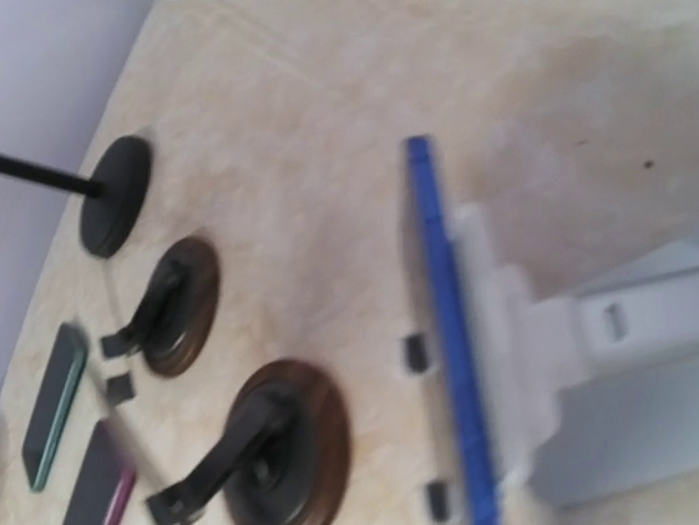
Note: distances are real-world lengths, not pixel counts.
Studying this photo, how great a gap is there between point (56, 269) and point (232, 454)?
0.450 m

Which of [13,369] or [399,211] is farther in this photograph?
[13,369]

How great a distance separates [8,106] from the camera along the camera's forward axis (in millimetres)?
651

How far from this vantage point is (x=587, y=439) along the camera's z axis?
19.5cm

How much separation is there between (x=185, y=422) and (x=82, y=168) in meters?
0.410

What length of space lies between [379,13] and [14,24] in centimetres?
49.5

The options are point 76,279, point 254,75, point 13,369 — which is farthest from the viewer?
point 13,369

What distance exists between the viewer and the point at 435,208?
0.168 metres

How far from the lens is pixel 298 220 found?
1.125 feet

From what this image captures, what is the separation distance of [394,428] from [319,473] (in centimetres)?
4.0

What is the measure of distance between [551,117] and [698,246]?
0.269 feet

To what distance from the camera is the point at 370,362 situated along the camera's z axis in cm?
27.5

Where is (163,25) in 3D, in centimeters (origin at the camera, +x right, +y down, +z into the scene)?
(-18.9, -23.9, 60.8)

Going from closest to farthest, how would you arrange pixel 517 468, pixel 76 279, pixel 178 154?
1. pixel 517 468
2. pixel 178 154
3. pixel 76 279

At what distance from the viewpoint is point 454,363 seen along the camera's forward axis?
146 mm

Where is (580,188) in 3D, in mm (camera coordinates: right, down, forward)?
(84, -27, 223)

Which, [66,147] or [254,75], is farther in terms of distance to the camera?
[66,147]

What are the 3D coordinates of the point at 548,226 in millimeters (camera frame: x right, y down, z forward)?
(74, -13, 228)

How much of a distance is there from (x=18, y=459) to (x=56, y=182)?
294 mm

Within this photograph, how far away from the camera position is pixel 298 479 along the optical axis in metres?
0.272

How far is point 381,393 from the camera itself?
26.5cm

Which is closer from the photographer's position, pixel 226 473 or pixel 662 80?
pixel 662 80

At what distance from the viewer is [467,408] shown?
0.463 ft
